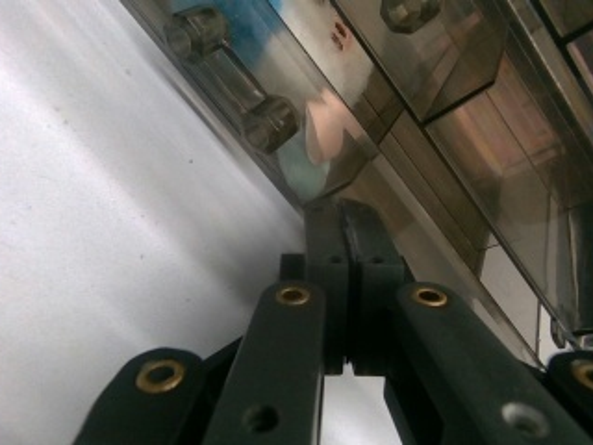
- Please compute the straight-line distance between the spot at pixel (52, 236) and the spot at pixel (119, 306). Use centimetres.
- Approx. 2 centimetres
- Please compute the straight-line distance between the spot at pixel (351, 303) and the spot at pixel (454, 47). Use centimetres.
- Approx. 6 centimetres
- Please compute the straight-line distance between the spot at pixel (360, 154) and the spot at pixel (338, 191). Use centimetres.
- Approx. 1 centimetre
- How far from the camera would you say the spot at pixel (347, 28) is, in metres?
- Approx. 0.08 metres
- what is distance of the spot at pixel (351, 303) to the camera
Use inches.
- Approx. 3 inches
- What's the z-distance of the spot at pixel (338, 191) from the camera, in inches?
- Approx. 4 inches
